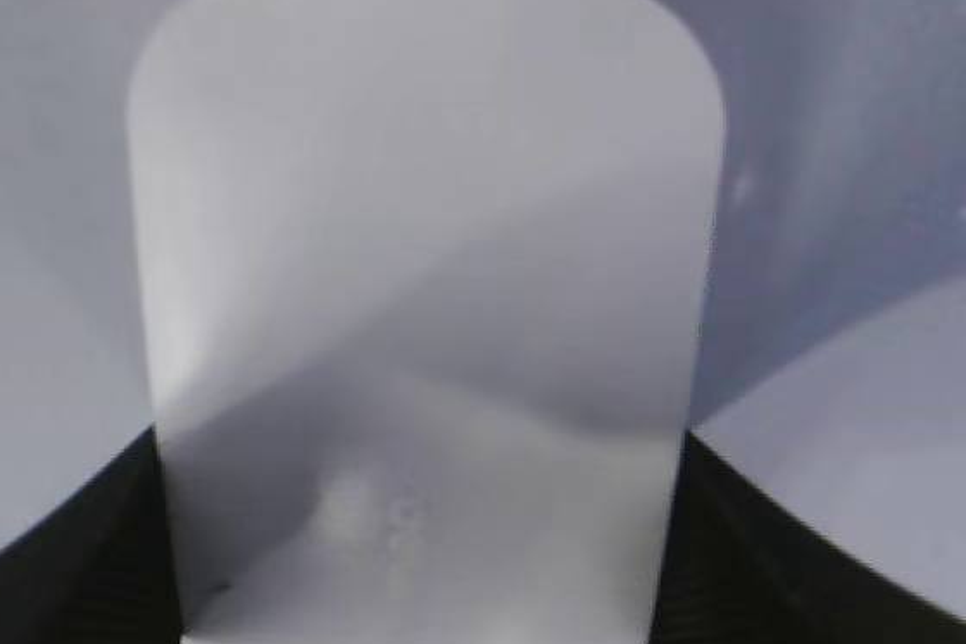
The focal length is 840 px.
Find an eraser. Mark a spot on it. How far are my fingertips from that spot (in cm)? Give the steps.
Where the fingertips would meet: pixel (410, 469), depth ≈ 12.1 cm
Eraser: pixel (423, 254), depth ≈ 9.3 cm
Ahead = object depth − fingertip depth = 9.3 − 12.1 = -2.8 cm
Right of the fingertips ≈ 0.2 cm
Down from the fingertips ≈ -3.0 cm
Total distance = √(ahead² + right² + down²) = √((-2.8)² + 0.2² + (-3.0)²) = 4.1 cm
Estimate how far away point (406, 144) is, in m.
0.089
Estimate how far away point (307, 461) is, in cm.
10.3
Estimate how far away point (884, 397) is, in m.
0.128
